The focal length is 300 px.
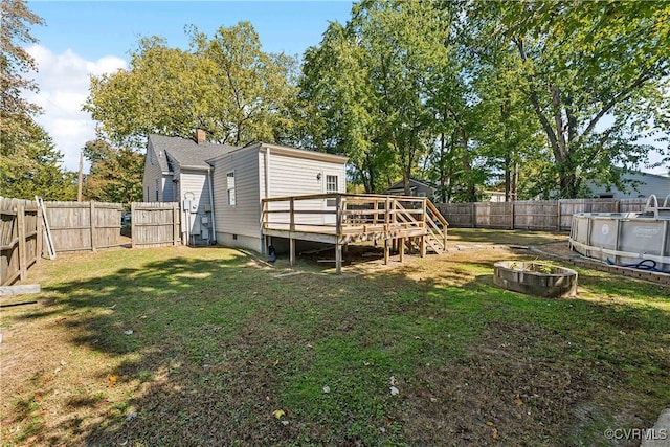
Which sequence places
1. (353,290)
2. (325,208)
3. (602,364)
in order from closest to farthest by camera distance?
(602,364) → (353,290) → (325,208)

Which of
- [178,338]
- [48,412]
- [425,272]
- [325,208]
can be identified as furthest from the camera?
[325,208]

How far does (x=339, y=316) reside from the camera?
473cm

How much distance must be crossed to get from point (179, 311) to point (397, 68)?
22146 mm

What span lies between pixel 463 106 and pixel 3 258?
2402cm

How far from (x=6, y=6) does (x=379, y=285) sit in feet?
63.0

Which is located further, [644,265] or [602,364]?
[644,265]

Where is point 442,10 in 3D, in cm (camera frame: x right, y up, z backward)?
(801, 1587, -2261)

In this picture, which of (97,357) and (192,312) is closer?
(97,357)

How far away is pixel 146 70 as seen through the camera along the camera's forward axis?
22.3 metres

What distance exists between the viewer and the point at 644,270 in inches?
277

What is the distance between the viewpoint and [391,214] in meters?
8.72

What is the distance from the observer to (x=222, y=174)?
42.0 feet

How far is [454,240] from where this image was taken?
45.8ft

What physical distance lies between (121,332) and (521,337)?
5.43 metres

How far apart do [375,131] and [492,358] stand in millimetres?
21836

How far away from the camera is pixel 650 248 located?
7.15m

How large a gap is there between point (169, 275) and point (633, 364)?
8747mm

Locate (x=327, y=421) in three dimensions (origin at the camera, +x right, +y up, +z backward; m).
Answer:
(-0.06, -1.62, -2.48)

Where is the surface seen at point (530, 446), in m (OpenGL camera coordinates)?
(1.42, -1.62, -2.21)

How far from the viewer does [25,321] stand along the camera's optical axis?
15.4ft

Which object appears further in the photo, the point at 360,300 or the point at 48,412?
the point at 360,300

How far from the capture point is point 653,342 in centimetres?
373
